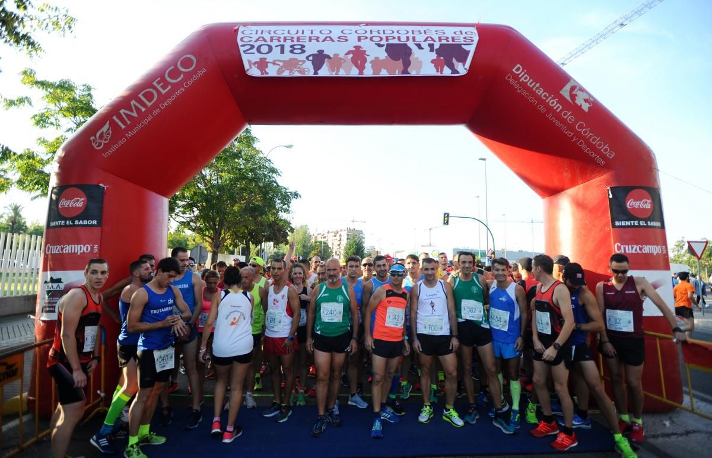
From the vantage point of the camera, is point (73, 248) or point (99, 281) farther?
point (73, 248)

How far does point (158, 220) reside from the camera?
19.7 ft

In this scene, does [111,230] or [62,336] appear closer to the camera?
[62,336]

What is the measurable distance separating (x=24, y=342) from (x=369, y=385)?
8.03 m

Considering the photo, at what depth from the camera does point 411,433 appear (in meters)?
4.42

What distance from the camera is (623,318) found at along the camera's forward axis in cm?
440

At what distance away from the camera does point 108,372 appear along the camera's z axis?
4.90 metres

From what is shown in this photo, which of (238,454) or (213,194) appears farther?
(213,194)

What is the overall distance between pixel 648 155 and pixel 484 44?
292 cm

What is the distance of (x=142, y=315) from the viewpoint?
13.3 ft

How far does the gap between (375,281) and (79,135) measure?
464 centimetres

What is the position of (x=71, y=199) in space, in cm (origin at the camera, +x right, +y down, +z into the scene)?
(-381, -39, 495)

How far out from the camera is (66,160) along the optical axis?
5035 millimetres

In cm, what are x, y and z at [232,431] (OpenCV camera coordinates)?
(-143, 234, 427)

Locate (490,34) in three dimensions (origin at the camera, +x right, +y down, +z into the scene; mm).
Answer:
(2065, -2986, 5672)

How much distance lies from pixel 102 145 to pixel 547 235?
7.07m

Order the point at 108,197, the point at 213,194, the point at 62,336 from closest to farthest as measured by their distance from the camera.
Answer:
the point at 62,336 < the point at 108,197 < the point at 213,194

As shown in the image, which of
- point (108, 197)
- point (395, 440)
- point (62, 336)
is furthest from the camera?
point (108, 197)

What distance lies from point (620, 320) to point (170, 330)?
5.30 meters

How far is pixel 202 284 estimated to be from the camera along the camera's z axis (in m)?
5.19

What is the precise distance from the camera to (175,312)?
4895 millimetres

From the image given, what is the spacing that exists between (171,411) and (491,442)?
406 centimetres

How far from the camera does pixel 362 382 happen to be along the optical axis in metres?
5.94
